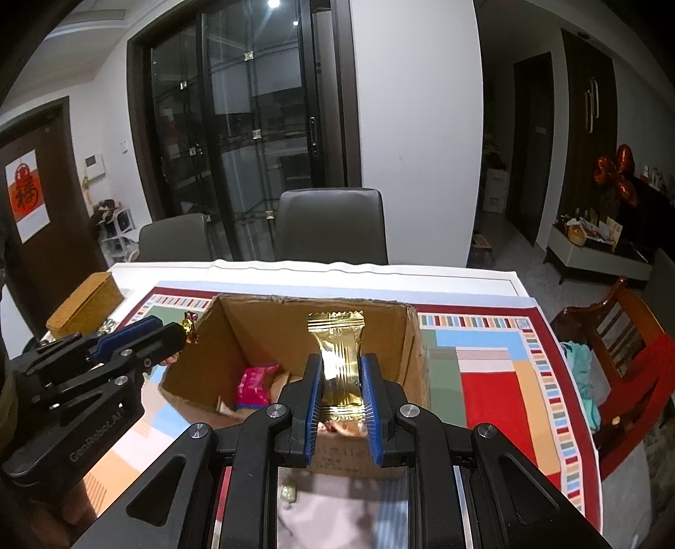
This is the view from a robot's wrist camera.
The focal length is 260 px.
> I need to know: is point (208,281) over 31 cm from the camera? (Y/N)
Y
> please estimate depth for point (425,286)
Seen from the camera, point (425,286) lies at a depth of 53.8 cm.
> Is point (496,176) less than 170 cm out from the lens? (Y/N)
N
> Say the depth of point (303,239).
The estimated depth of point (303,239) from the camera is 87.3 cm.
